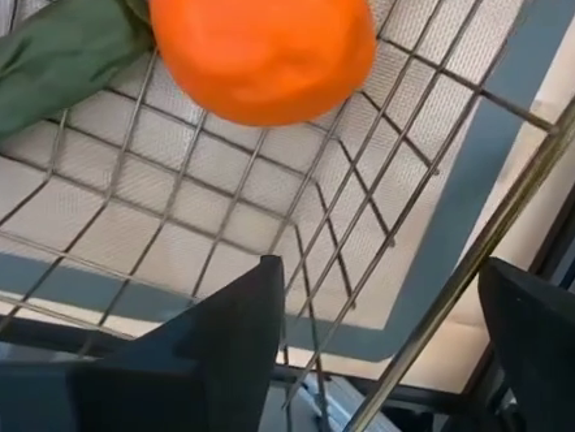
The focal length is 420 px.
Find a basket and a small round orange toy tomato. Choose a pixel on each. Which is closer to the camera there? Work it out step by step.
Basket: at (130, 203), depth ≈ 21.3 cm
Small round orange toy tomato: at (263, 26), depth ≈ 12.5 cm
Comparison: 12.5 < 21.3
Answer: small round orange toy tomato
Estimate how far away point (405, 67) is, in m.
0.18
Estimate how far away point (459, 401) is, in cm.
28.2
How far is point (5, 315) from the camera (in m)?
0.24
